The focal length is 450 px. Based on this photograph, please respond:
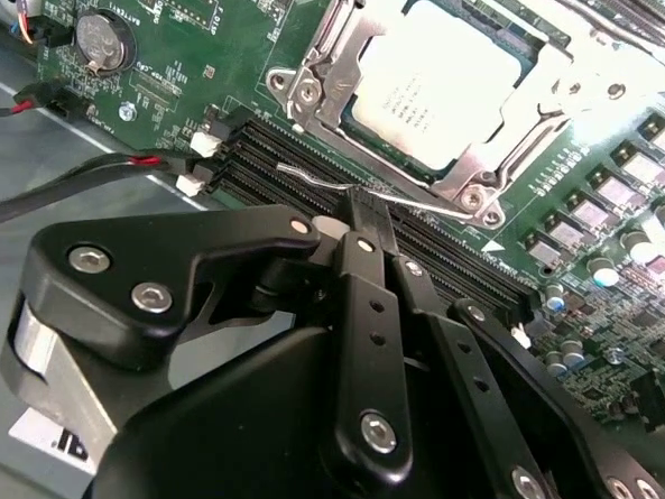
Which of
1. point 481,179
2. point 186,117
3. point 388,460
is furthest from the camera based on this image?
point 186,117

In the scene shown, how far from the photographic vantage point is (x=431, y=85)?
140 millimetres

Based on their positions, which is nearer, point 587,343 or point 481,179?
point 481,179

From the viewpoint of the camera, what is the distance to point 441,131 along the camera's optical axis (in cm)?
14.8

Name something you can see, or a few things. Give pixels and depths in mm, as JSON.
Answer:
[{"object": "cpu cover", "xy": [519, 125], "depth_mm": 142}, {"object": "thin silver locking lever", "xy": [292, 169], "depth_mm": 174}, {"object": "round coin battery", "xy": [104, 39], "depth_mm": 161}]

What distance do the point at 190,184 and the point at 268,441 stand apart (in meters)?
0.131

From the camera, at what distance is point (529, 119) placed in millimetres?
141

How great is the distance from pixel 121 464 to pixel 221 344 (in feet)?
0.301

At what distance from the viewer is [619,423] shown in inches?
8.15

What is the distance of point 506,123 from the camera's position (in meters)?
0.143

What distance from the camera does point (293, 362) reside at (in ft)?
0.260

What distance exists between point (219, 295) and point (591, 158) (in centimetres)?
12.8

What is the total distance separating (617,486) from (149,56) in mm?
189

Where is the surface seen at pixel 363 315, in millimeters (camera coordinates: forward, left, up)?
(89, -6, -13)

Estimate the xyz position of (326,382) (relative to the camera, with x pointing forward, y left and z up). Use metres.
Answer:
(0.075, 0.001, -0.023)

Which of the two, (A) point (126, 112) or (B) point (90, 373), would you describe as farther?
(A) point (126, 112)

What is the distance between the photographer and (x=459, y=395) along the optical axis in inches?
3.18

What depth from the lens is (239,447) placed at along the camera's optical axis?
0.061 metres
